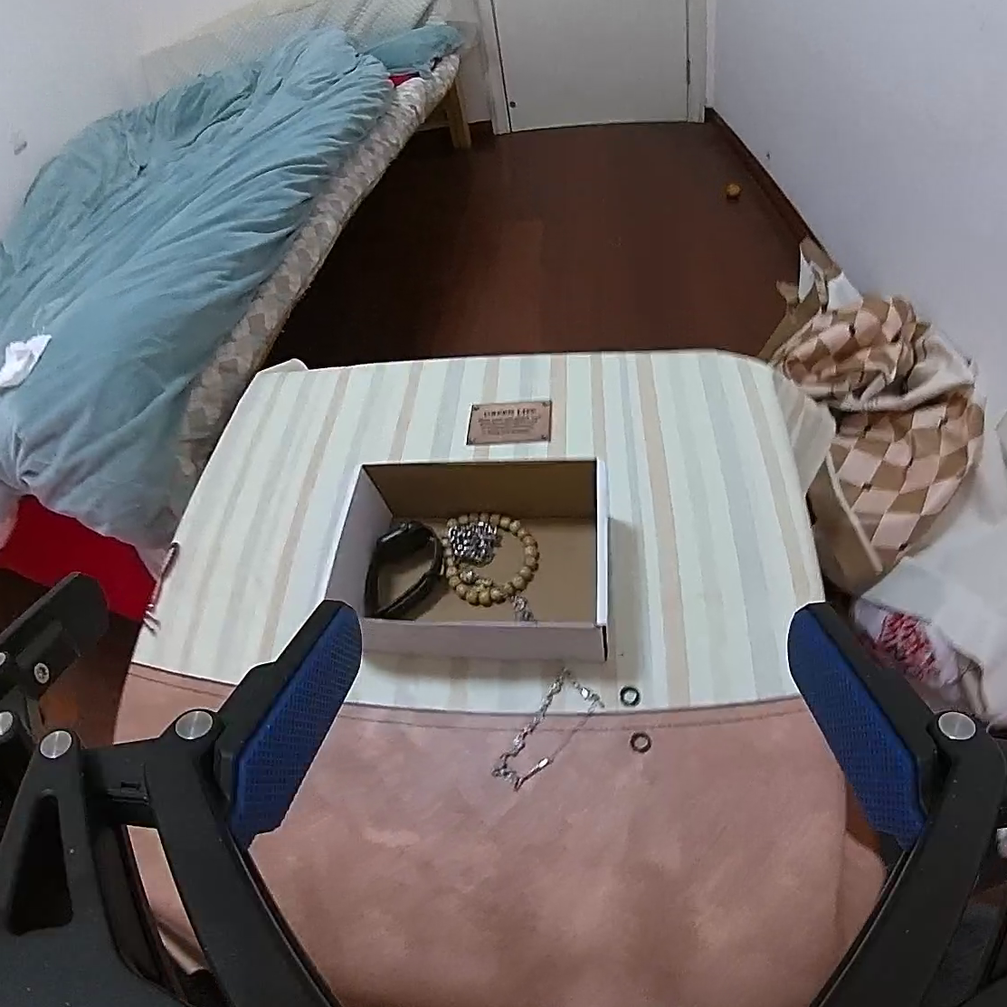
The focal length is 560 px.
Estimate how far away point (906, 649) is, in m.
0.58
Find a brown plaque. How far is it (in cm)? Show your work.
Position in the image: (510, 422)
Edge pixels: (468, 425), (551, 421)
Apparent span = sqrt((551 - 468)**2 + (425 - 421)**2) = 83 px
Physical span ~ 7.6 cm
Depth = focal length * physical span / apparent span = 560 * 7.6 / 83 = 51.3 cm
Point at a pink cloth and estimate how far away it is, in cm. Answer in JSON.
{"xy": [542, 860], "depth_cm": 27.5}
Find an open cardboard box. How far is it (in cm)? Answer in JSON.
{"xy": [479, 639], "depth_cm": 32.8}
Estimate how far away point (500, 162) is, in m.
1.96
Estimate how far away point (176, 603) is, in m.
0.40
